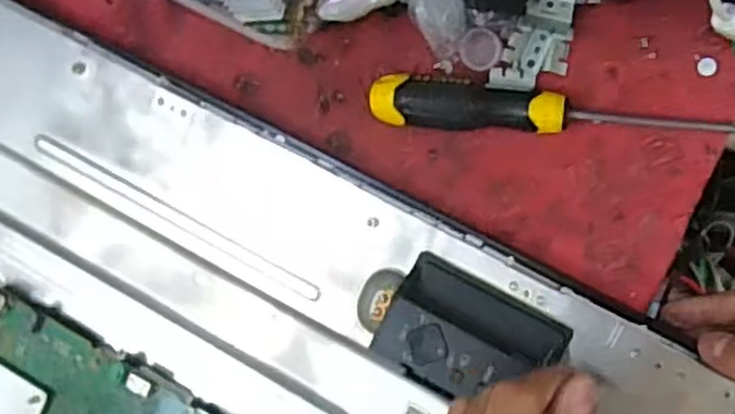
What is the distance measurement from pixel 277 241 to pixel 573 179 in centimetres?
17.0

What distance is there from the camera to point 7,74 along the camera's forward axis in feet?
1.691

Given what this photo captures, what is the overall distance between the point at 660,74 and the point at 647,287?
113 millimetres

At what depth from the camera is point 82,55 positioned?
19.77 inches

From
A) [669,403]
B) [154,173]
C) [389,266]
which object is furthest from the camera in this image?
[154,173]

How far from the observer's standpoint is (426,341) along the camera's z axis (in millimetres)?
420

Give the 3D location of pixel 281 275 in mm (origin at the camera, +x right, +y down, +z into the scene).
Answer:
(-47, 38, 469)

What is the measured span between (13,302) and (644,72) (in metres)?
0.390

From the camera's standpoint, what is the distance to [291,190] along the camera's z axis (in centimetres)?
46.6

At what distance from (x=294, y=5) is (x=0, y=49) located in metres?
0.198

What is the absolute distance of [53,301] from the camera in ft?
1.693

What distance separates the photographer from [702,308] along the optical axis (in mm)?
400

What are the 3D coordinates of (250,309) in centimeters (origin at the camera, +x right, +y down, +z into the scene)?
(-6.6, 5.9, 48.0)

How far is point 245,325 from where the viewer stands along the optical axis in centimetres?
48.1

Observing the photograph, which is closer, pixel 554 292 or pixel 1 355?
pixel 554 292

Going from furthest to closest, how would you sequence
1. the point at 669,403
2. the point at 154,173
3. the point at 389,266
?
1. the point at 154,173
2. the point at 389,266
3. the point at 669,403

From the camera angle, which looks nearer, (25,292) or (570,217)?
(570,217)

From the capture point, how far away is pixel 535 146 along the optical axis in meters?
0.438

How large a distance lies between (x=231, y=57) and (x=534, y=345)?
0.243 meters

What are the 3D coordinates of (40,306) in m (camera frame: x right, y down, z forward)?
(-0.193, 0.059, 0.512)

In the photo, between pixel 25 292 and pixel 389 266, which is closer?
pixel 389 266

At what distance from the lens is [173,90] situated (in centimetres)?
49.1

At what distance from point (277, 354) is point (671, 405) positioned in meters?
0.217
